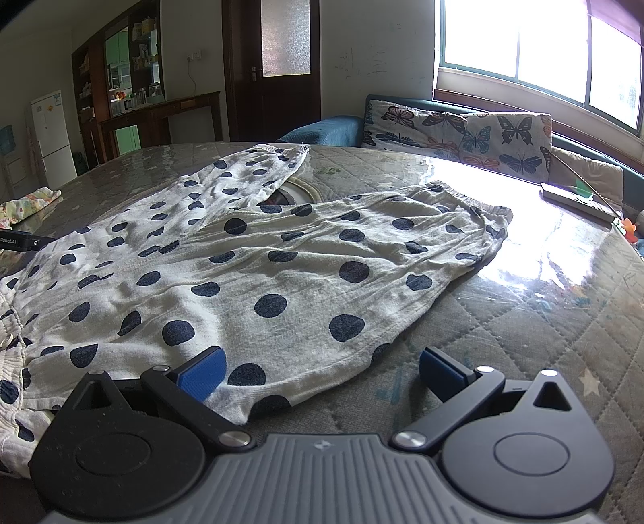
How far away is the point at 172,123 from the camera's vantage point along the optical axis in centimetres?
237.3

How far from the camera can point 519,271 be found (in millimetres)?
221

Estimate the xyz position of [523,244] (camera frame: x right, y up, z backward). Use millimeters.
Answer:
(208, 38, -258)

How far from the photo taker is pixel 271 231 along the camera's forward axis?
0.274m

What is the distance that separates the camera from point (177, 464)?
0.046m

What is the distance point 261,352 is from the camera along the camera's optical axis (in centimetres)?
16.3

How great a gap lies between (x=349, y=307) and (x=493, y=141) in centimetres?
170.0

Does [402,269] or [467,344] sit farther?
[402,269]

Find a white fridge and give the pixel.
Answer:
(50, 133)

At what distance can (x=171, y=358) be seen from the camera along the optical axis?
0.510 ft

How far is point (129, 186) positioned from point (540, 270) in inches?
24.06

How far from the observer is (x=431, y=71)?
1.490 meters

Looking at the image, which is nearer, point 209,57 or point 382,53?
point 382,53

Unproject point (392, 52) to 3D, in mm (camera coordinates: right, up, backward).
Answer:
(454, 1501, -1500)

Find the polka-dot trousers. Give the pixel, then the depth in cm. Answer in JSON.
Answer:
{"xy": [258, 266], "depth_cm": 23.2}

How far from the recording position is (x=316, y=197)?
34.0 cm

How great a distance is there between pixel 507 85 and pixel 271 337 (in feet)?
8.691

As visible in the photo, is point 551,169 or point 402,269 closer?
point 402,269

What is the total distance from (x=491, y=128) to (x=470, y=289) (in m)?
1.660
